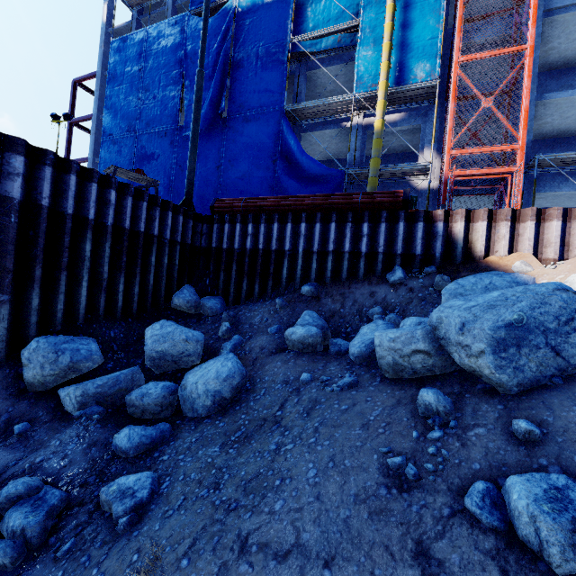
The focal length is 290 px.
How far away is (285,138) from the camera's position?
16.2m

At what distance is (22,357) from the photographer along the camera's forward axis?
5.68 metres

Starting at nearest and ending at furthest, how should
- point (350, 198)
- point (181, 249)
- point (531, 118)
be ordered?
point (350, 198), point (181, 249), point (531, 118)

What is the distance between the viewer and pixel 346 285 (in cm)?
862

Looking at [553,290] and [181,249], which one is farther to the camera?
[181,249]

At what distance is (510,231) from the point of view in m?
7.27

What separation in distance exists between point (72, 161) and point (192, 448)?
6915mm

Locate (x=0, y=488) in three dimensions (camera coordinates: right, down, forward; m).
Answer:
(-3.91, 2.72, 3.91)

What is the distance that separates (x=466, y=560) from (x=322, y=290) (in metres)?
7.11

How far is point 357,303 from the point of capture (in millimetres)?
7953

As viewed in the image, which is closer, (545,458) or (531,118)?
(545,458)

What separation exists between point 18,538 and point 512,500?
5022mm

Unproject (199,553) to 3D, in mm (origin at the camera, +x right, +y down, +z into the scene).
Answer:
(-816, 2447, 2650)

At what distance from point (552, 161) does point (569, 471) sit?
1551 cm

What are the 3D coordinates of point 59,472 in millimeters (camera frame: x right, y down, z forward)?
(-3258, 2641, 4113)

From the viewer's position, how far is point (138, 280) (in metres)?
8.62

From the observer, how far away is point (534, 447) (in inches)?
97.0

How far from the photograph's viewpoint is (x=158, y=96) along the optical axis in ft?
67.9

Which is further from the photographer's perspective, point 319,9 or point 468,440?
point 319,9

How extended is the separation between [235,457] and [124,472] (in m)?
1.75

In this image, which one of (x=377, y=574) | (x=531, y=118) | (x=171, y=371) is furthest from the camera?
(x=531, y=118)

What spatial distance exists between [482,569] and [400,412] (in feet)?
5.30

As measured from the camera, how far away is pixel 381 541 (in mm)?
2254
